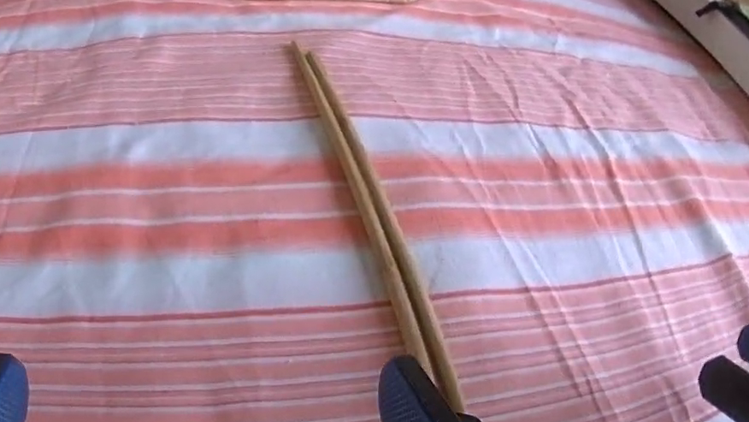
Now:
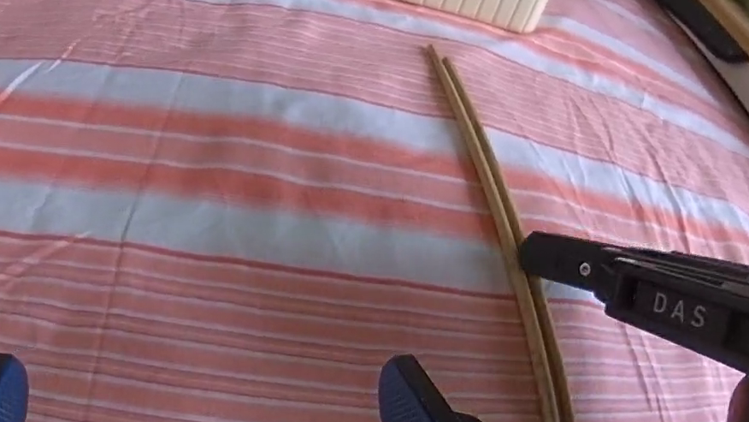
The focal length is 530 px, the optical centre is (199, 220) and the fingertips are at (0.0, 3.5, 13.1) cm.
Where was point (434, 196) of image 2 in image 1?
[292, 208]
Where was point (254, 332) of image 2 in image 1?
[96, 388]
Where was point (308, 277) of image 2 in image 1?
[149, 324]
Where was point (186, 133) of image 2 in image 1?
[33, 194]
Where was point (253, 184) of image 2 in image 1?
[94, 236]
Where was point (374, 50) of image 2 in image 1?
[232, 61]
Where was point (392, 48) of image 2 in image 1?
[253, 54]
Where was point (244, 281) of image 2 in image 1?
[86, 338]
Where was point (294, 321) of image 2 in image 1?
[136, 371]
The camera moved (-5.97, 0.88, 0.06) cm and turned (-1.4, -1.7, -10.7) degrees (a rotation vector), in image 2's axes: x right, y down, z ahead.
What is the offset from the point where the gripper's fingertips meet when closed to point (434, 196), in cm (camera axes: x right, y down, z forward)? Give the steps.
In image 1: (292, 208)
Lens distortion: too large to triangulate
Depth by eye ≈ 22.5 cm
Right of the camera ≈ 10.7 cm
Down from the camera ≈ -1.1 cm
From the fingertips = (right, down, depth) - fingertips = (10.7, -1.1, 22.5) - (0.0, 3.5, 13.1) = (10.7, -4.6, 9.4) cm
Between the fingers? no
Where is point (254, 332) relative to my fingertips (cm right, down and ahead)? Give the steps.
In image 1: (96, 388)
Lens distortion: small
Corrected for the turn = (96, 388) rotated by (1.4, 1.7, 10.7) degrees = (85, 353)
Parallax in x = 85 - 254 = -169 px
Pixels from centre = 85 - 199 = -114 px
Depth = (focal length × move right - pixels from centre × move ahead) / parallax = (530 × (-5.97) - (-114) × 0.06) / (-169) = (-3164.1 - (-6.84)) / (-169) = -3157.26 / (-169) = 18.7 cm
Right of the camera = (x - centre x) × depth / focal length = (254 - 199) × 18.7 / 530 = 1.9 cm
Down from the camera = (y - centre y) × depth / focal length = (332 - 220) × 18.7 / 530 = 4.0 cm
From the fingertips = (right, down, depth) - fingertips = (1.9, 4.0, 18.7) - (0.0, 3.5, 13.1) = (1.9, 0.5, 5.6) cm
Between the fingers? no
